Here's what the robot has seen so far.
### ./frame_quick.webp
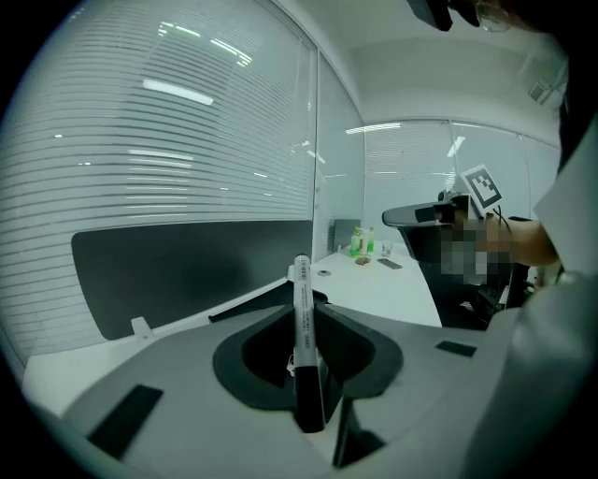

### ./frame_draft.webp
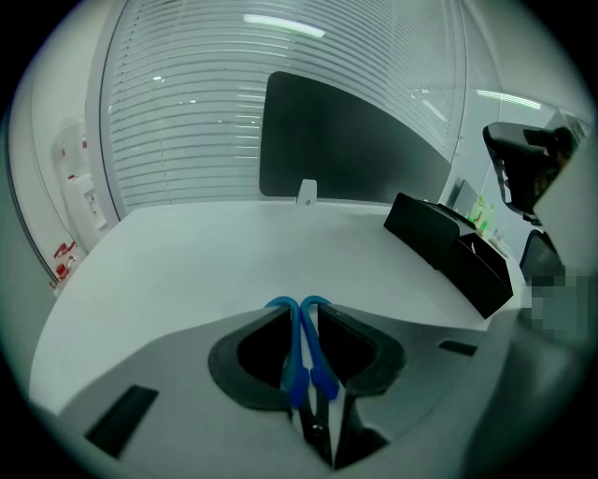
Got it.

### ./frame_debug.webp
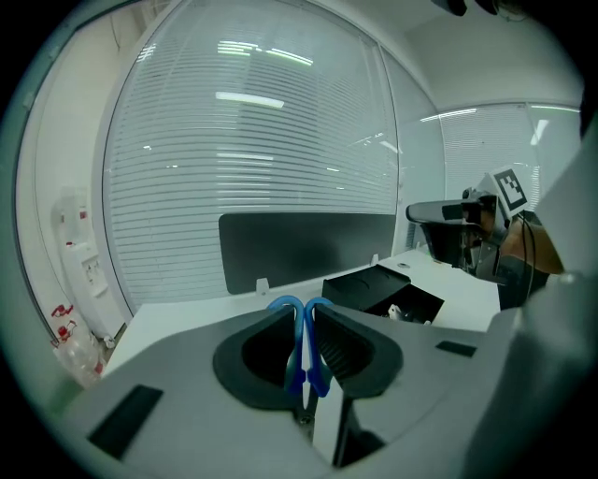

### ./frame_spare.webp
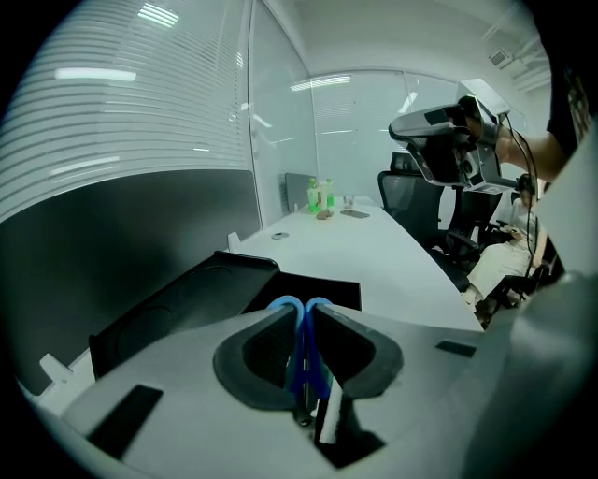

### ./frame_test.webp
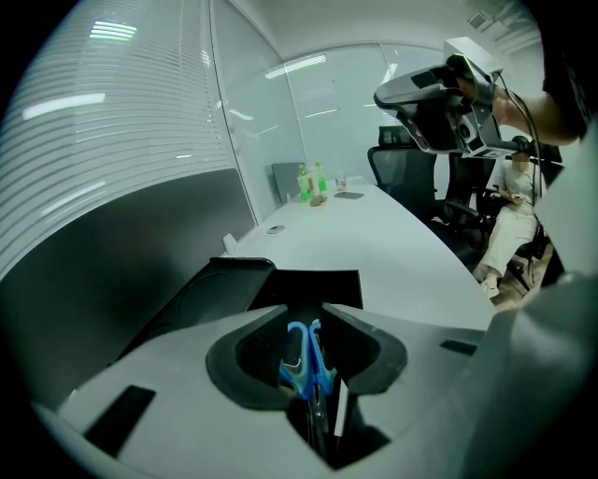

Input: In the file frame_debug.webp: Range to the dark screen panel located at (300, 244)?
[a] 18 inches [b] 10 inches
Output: [a]
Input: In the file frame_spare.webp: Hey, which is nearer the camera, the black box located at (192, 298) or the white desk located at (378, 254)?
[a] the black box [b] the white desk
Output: [a]
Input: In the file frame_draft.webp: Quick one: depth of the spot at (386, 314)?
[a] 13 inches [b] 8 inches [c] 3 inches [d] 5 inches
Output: [d]
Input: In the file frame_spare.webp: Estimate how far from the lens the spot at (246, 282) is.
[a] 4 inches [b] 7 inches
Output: [b]
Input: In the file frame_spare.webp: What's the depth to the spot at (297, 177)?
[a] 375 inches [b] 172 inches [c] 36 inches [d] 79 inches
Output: [c]
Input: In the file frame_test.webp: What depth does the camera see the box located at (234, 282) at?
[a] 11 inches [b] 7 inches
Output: [b]
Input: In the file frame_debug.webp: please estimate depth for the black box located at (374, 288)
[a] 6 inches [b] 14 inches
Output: [b]
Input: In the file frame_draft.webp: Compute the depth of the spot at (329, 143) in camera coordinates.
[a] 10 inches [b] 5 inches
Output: [a]
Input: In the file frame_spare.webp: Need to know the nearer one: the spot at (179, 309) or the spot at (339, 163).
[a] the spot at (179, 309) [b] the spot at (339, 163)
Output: [a]
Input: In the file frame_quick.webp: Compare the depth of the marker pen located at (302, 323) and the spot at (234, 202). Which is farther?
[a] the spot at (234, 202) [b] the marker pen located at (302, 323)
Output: [a]
